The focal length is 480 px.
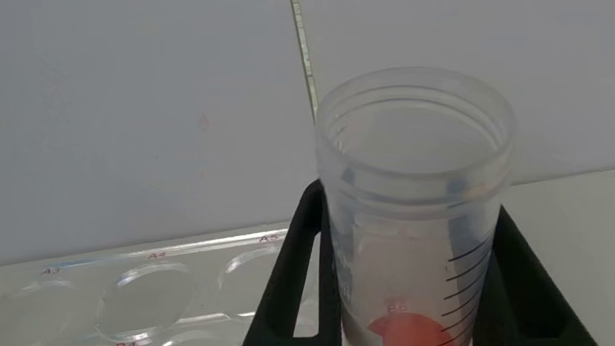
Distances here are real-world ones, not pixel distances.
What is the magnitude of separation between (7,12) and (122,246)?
0.143 metres

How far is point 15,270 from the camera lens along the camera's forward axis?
1.058 ft

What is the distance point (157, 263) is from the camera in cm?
29.4

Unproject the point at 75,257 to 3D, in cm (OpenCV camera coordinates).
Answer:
(-14.6, 5.4, 31.5)

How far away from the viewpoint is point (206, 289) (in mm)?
263

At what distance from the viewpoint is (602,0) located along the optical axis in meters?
0.225

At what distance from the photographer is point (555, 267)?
0.791ft

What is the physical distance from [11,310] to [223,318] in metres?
0.137

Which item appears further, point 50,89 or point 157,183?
point 157,183

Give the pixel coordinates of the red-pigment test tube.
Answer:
[416,252]

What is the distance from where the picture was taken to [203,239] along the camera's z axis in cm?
30.2

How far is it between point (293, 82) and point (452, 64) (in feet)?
0.269

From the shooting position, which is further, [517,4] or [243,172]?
[243,172]

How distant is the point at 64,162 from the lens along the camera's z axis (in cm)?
27.7

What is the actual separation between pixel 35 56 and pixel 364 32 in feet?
0.515

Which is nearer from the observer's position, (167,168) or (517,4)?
(517,4)

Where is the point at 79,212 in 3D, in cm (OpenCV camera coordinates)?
(-13.4, 2.4, 29.7)

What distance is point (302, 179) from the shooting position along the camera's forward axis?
277mm
